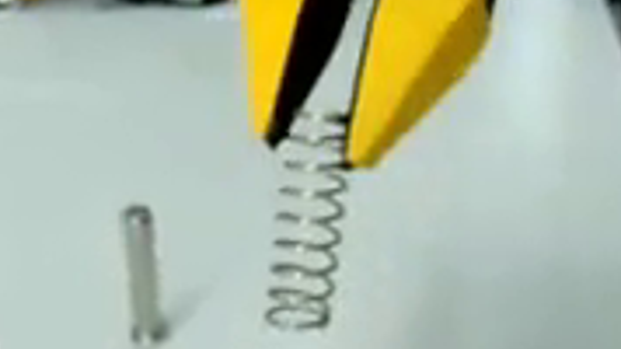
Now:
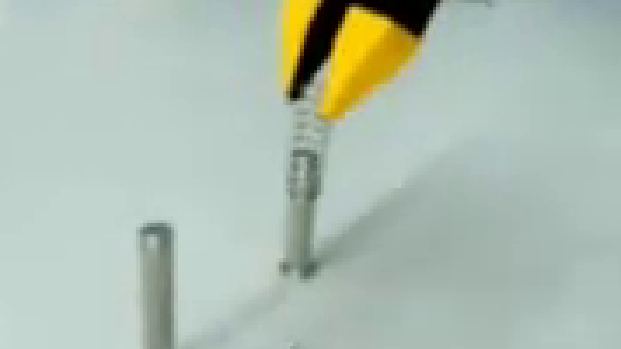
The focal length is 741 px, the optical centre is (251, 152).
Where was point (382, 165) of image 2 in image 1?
[232, 203]
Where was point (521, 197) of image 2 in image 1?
[393, 217]
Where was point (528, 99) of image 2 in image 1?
hidden
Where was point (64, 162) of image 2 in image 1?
out of view
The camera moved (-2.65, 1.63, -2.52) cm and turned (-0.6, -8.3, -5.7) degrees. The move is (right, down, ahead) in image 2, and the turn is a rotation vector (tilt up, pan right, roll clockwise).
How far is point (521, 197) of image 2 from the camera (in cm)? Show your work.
Match in image 1: (393, 217)
Lens distortion: too large to triangulate
Depth: about 42.3 cm
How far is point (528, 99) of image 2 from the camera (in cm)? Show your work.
Match in image 1: hidden, so can't triangulate
Depth: about 62.7 cm
